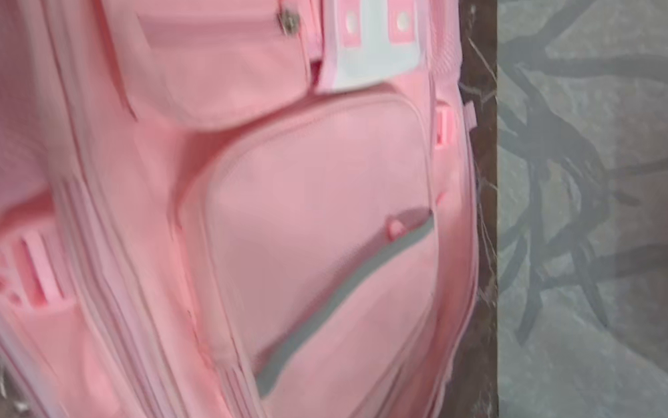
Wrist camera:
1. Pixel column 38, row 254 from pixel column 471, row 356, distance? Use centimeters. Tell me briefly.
The distance of pixel column 38, row 254 from pixel column 471, row 356 is about 49.0cm.
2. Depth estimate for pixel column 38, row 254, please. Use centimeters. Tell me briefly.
In camera coordinates, pixel column 38, row 254 has a depth of 13.4cm.
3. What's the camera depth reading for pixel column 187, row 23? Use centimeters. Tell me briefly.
The camera is separated from pixel column 187, row 23 by 15.4cm.
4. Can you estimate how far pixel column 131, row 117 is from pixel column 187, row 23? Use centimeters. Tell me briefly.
Measured point to point, pixel column 187, row 23 and pixel column 131, row 117 are 4.0cm apart.
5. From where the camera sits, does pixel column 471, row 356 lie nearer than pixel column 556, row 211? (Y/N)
Y
